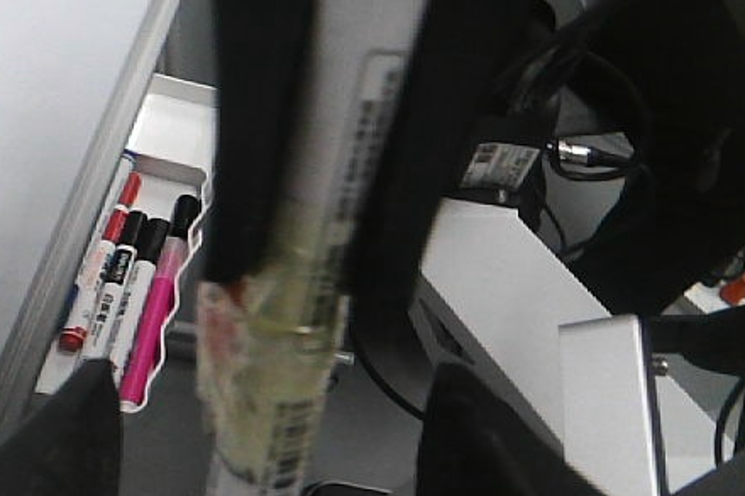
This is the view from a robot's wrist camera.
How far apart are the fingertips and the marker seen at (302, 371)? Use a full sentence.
The separation between the fingertips and the marker seen at (302, 371) measures 11 millimetres.
